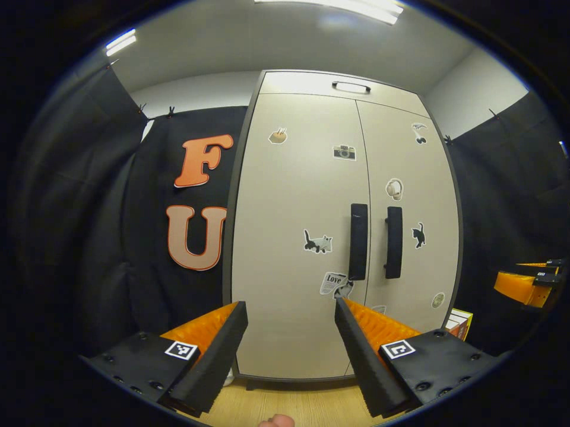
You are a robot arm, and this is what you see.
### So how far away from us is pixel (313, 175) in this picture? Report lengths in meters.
0.368 m

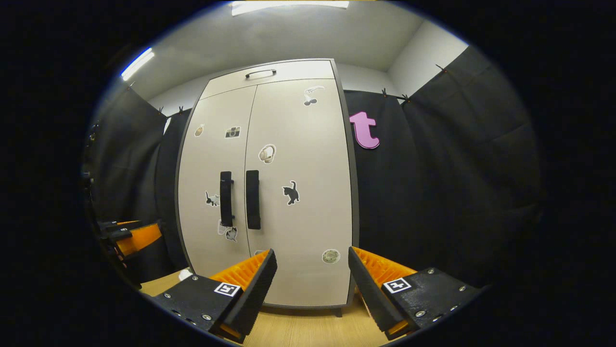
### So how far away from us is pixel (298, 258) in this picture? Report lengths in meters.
0.311 m

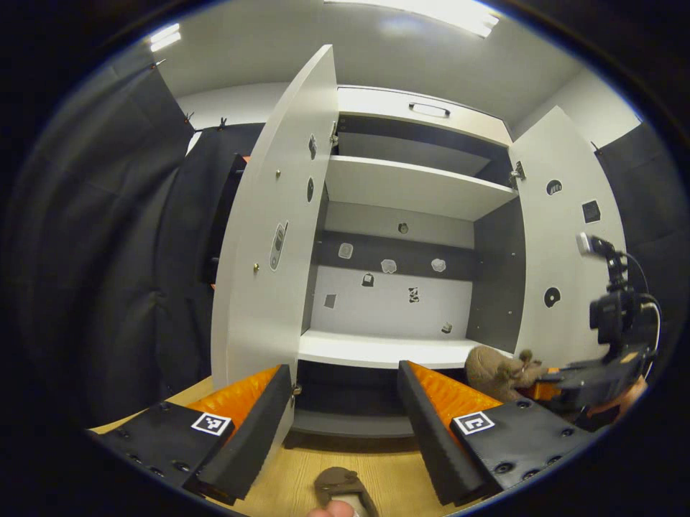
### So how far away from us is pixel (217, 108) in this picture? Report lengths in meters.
1.098 m

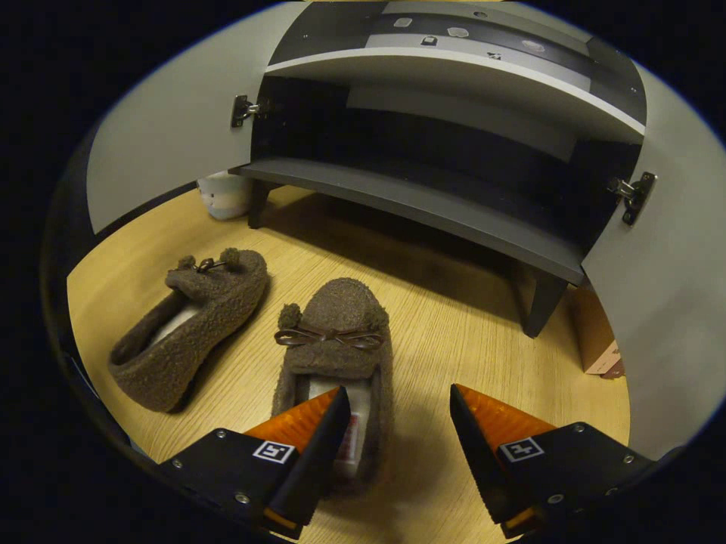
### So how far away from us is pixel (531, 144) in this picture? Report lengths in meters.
0.291 m

